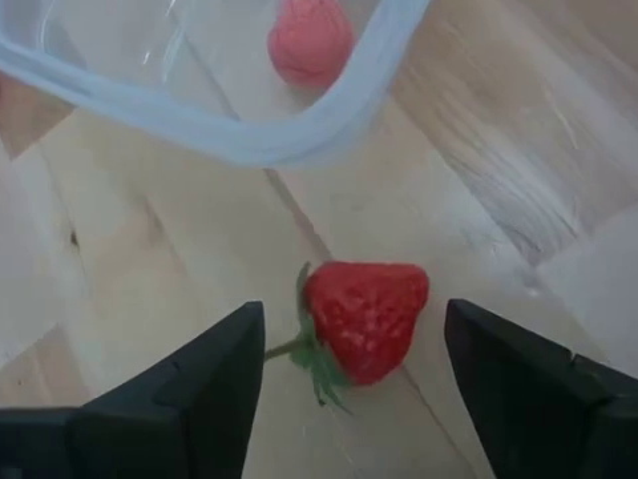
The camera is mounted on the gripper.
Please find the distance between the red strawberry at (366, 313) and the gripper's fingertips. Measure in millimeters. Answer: Estimated at 8 millimeters.
